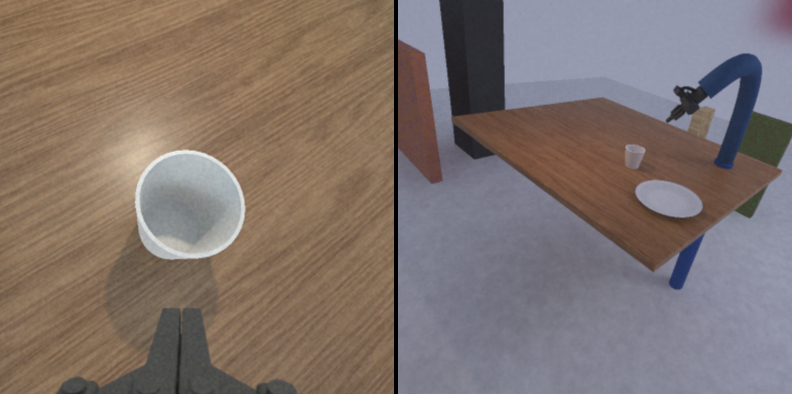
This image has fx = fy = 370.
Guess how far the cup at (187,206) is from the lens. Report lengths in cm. Around 36.0 centimetres.
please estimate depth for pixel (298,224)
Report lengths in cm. Around 39.4 centimetres.
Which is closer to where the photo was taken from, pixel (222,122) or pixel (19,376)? Pixel (19,376).
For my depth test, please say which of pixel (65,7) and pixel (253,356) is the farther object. Pixel (65,7).
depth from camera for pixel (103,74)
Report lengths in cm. Around 38.9 centimetres.
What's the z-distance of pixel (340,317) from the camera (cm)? Around 37.3 centimetres.
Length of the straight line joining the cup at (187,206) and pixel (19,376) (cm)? Around 20.0 centimetres.
